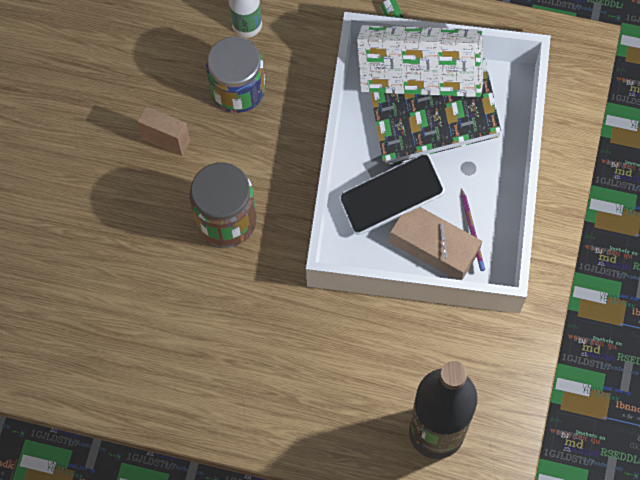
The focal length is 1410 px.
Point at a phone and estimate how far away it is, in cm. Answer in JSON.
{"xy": [392, 194], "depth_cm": 198.2}
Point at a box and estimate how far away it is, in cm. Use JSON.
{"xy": [421, 60], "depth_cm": 197.2}
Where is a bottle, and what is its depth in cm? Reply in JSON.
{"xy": [442, 411], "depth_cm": 170.4}
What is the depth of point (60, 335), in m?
1.967
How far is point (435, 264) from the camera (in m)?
1.977
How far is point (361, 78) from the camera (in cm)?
201.2
